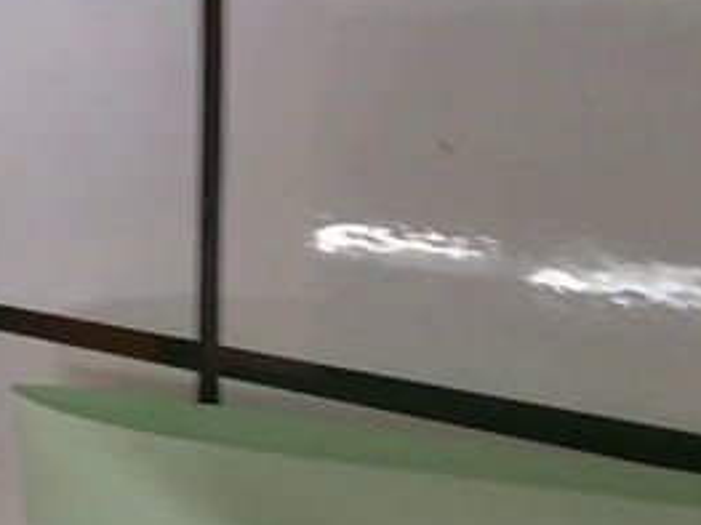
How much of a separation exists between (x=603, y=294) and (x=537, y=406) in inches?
0.54

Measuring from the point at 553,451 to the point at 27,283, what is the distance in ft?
0.267

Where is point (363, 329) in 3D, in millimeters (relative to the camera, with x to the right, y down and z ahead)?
(2, 8, 118)

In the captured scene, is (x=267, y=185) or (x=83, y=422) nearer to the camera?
(x=267, y=185)

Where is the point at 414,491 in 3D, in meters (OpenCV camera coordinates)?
(0.007, 0.026, 0.116)

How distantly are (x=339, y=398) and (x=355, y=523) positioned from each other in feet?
0.049

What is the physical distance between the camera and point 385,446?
0.118 metres

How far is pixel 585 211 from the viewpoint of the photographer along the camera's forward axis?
10.3 cm

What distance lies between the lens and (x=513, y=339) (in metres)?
0.108

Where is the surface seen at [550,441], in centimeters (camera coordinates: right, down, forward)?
(2.0, 1.8, 10.6)

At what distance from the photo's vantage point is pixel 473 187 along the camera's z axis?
10.9 centimetres

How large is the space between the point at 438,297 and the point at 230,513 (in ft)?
0.139

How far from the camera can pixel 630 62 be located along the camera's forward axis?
0.099 metres

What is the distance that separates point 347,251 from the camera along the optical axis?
0.390 ft

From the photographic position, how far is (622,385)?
10.2cm

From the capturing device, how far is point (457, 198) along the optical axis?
110 millimetres

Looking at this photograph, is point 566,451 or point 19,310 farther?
point 19,310

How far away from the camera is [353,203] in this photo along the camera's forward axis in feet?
0.387

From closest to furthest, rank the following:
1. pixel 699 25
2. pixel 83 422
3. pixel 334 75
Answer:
pixel 699 25, pixel 334 75, pixel 83 422

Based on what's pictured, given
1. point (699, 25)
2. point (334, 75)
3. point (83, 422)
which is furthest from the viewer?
point (83, 422)

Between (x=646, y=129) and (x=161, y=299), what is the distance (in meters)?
0.066

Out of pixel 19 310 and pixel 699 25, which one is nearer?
pixel 699 25
